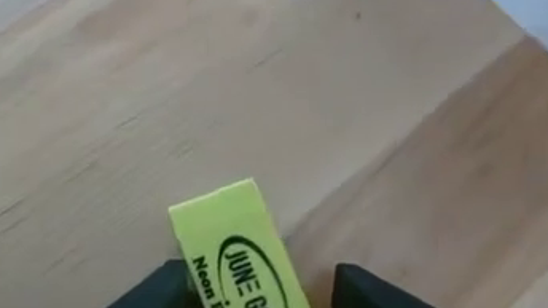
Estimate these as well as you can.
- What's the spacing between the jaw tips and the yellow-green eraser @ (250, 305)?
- 0.010 m
